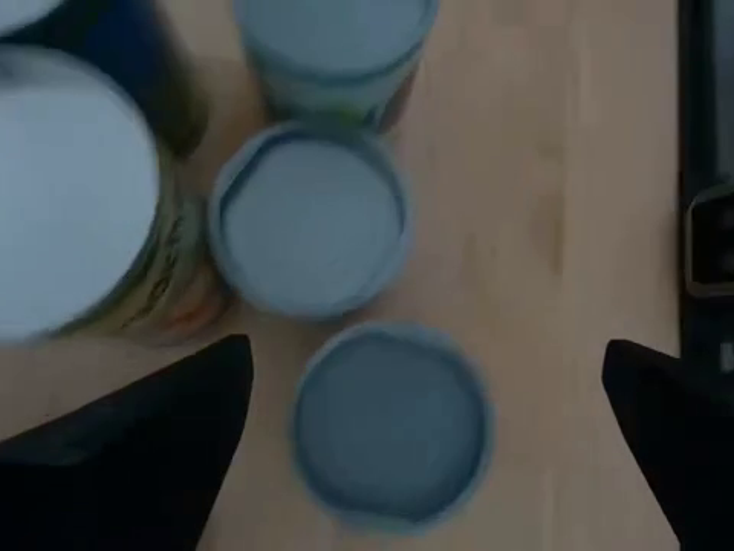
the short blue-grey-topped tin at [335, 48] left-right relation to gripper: left
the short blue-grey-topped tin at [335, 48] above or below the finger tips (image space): above
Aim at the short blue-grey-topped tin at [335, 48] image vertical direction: up
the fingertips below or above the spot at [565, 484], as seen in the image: above
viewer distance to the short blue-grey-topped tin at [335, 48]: 14.7 centimetres
